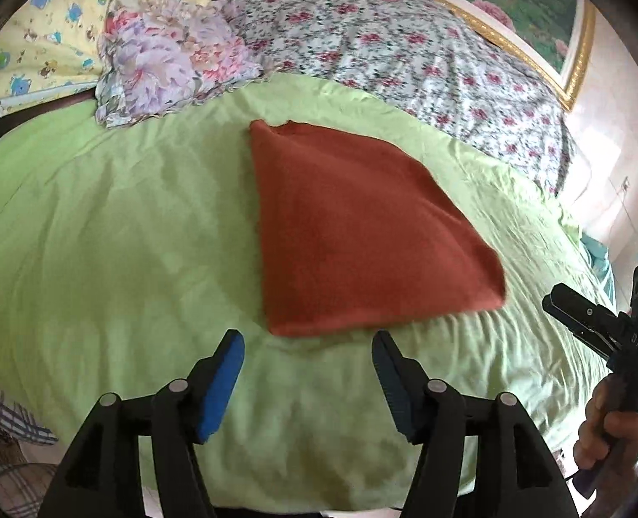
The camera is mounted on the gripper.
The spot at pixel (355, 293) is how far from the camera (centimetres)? Around 18.0 cm.
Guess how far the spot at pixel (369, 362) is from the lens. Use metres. Around 0.168 m.
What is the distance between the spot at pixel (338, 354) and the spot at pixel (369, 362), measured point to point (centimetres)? Around 2.4 cm.
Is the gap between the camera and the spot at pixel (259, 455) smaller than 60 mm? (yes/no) No.
